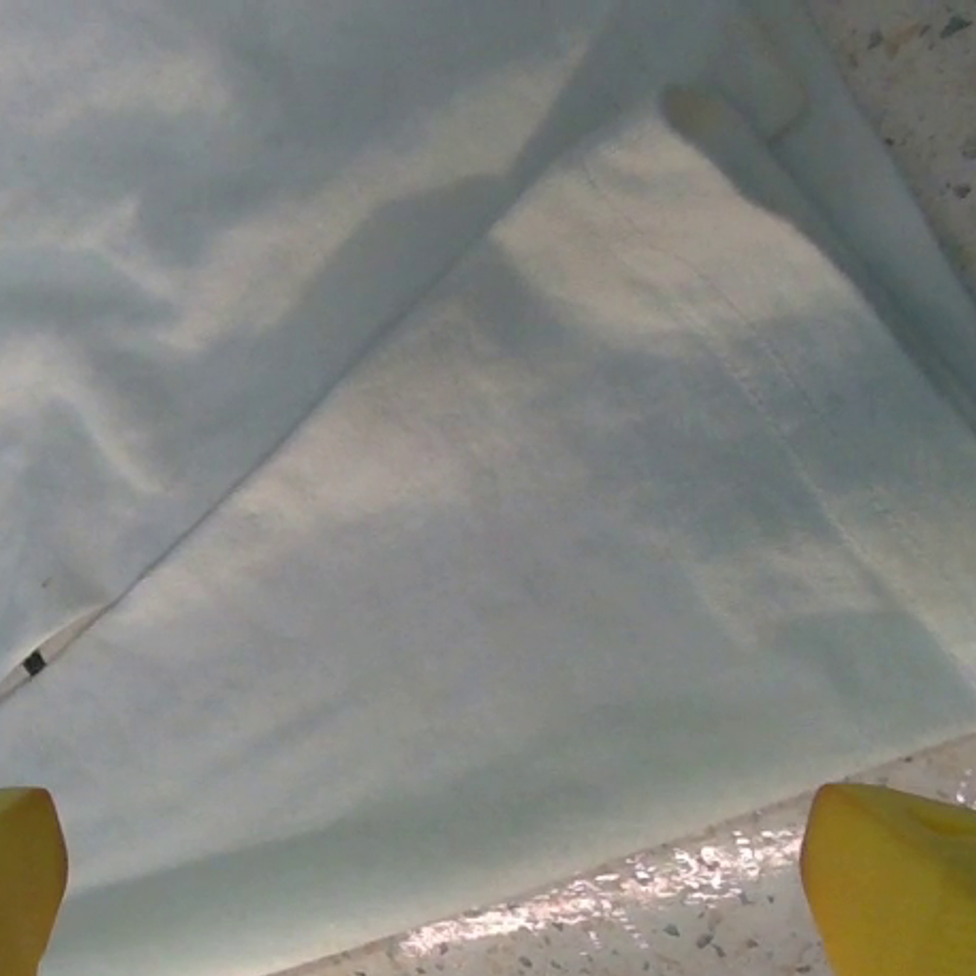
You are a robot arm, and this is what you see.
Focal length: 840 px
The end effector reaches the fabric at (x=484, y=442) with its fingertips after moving 1 cm right, 2 cm up and 7 cm forward.
